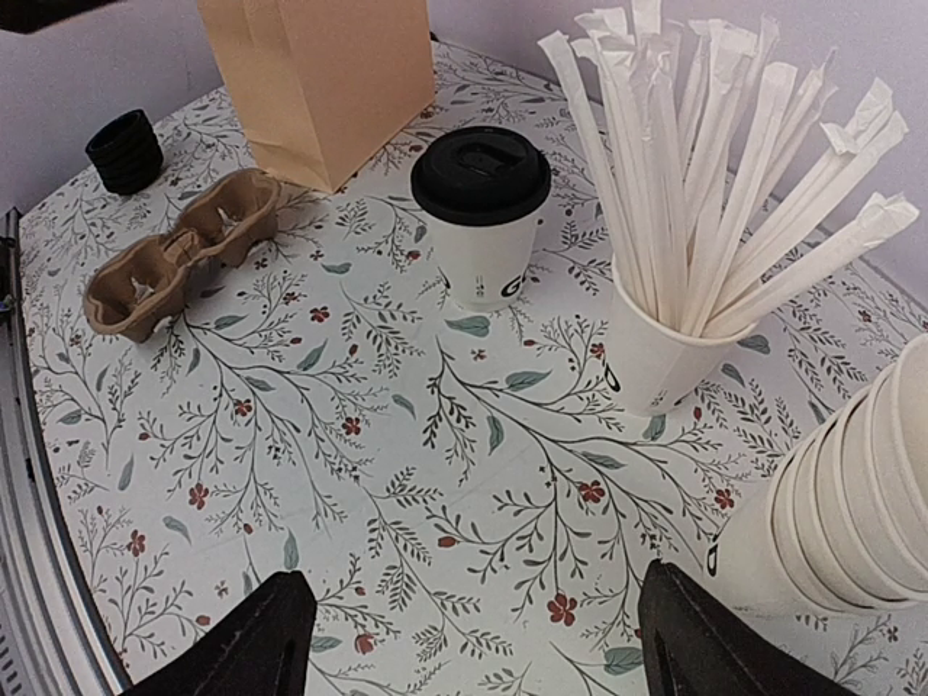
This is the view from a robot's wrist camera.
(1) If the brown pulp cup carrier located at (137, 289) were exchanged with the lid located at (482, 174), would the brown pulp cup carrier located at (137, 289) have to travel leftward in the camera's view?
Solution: No.
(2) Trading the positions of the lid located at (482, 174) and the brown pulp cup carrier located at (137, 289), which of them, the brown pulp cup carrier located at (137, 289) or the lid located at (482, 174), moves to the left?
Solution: The lid.
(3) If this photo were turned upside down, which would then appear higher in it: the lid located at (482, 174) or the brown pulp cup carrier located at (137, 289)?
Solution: The brown pulp cup carrier.
